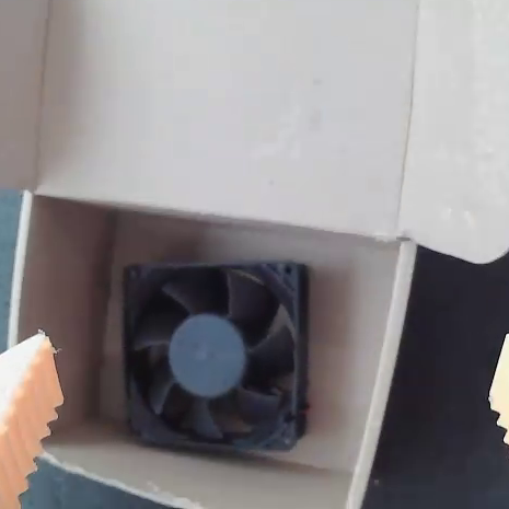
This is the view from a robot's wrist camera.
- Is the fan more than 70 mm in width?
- yes
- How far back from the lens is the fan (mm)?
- approximately 303 mm
